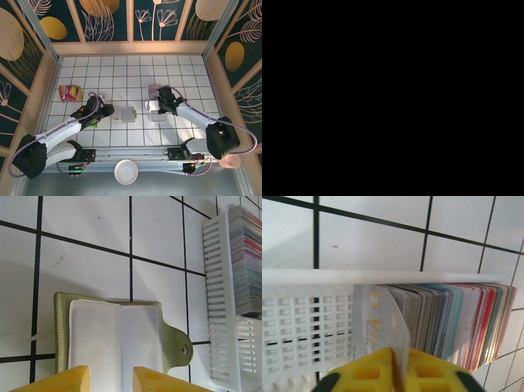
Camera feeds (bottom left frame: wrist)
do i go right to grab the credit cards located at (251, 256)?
Yep.

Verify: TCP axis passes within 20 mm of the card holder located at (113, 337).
Nope.

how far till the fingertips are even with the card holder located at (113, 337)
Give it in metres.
Around 0.078 m.

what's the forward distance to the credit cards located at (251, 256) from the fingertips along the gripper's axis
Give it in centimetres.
Around 19.9 cm.

